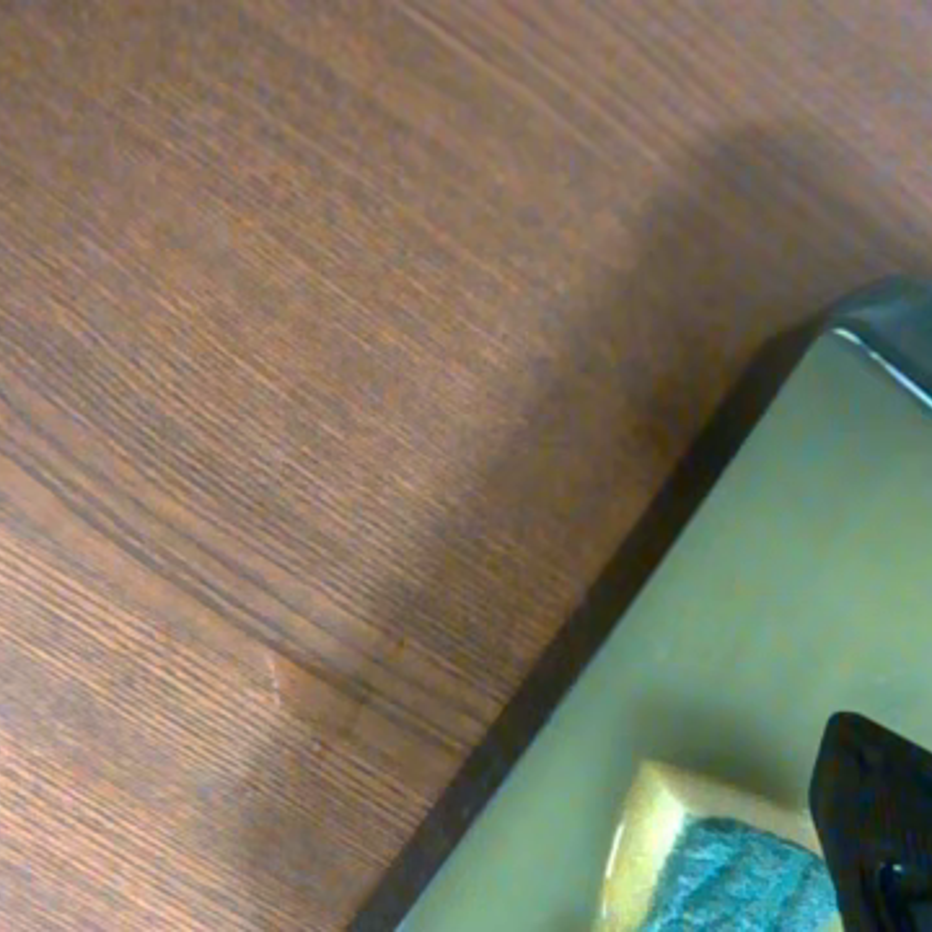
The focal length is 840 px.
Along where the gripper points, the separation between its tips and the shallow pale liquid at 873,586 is 5.3 in.
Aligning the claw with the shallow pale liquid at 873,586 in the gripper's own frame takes 5.4 in right and 2.6 in down.
